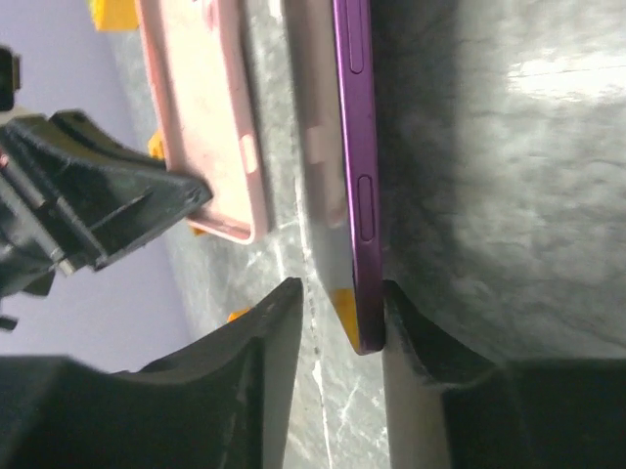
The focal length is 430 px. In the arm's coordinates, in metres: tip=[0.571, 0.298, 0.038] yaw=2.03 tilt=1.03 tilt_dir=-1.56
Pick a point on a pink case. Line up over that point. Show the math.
Pink case: at (191, 29)
Where the gripper would land: (381, 270)
Offset right in the picture: about -0.137 m
Offset up in the picture: about 0.078 m
Picture right, in the arm's axes = (cos(yaw), sin(yaw)) = (cos(2.03), sin(2.03)) = (-0.443, 0.896)
Picture up, in the arm's axes = (-sin(yaw), cos(yaw)) = (-0.896, -0.443)
Move = offset right * picture right + offset up * picture up = -0.137 * (-0.443, 0.896) + 0.078 * (-0.896, -0.443) = (-0.009, -0.157) m
Target = tip + move = (0.571, 0.298) + (-0.009, -0.157) = (0.562, 0.141) m
Length of the move = sqrt((-0.009)^2 + (-0.157)^2) = 0.157 m
Already lined up (within 0.02 m)? 0.157 >= 0.02, so no
